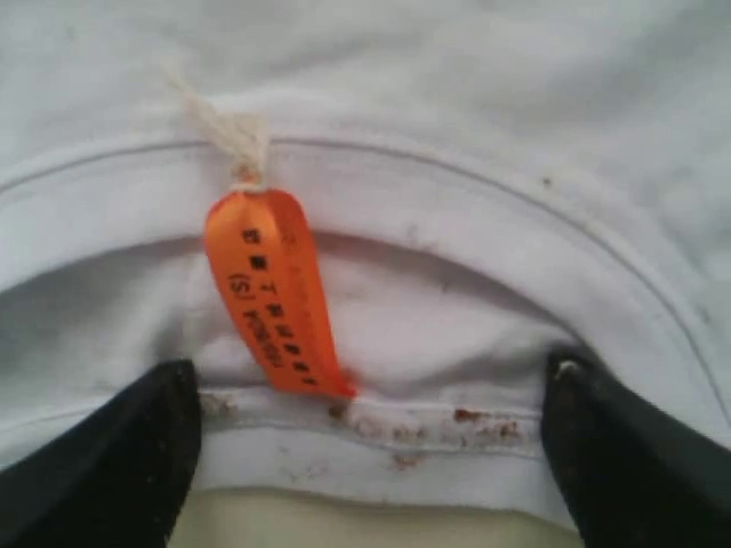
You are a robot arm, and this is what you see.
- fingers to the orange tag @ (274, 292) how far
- 3.7 centimeters
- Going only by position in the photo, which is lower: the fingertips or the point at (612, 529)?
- the point at (612, 529)
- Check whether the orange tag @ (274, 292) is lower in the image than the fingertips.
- no
